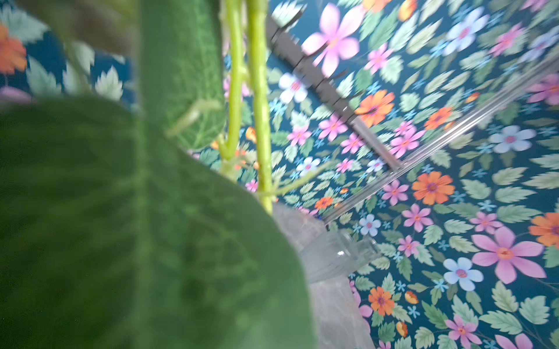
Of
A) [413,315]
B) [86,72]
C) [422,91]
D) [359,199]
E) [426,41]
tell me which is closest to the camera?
[86,72]

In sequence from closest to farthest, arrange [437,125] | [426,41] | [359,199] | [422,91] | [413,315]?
[426,41], [422,91], [413,315], [437,125], [359,199]

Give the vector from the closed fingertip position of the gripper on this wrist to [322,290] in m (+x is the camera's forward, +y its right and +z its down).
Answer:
(0.554, 0.181, 0.304)

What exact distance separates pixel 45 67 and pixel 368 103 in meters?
0.738

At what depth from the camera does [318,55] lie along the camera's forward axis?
44.8 cm

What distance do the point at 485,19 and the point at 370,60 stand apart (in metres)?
0.273

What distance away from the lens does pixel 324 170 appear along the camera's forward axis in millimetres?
759

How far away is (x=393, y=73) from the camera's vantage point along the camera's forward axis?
515mm

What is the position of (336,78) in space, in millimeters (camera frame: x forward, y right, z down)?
(497, 175, -236)

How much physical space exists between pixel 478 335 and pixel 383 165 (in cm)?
54.2

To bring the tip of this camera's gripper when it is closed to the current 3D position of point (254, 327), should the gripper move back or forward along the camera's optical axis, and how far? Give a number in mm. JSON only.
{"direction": "back", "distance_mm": 43}

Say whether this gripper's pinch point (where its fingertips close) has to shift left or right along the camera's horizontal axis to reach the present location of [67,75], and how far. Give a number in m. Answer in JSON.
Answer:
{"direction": "left", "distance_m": 0.388}

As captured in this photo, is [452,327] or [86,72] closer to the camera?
[86,72]

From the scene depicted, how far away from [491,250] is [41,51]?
3.792 feet

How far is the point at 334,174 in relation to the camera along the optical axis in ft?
2.587

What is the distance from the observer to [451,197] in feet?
2.191

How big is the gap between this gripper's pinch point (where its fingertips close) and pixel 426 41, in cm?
64.7

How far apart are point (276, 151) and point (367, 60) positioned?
0.332m

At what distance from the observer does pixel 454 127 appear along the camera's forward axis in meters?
0.703

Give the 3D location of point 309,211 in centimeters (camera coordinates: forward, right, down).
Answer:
(94.8, 20.2, 15.9)

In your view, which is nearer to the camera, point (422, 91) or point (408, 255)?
point (422, 91)

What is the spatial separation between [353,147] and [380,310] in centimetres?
57.7

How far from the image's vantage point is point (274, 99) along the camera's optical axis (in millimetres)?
508

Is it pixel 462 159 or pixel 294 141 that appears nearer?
pixel 294 141

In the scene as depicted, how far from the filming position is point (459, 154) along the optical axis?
0.686 meters

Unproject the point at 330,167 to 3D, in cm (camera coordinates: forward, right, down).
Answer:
(75.6, 24.2, -3.2)

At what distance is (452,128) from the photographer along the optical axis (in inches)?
27.83
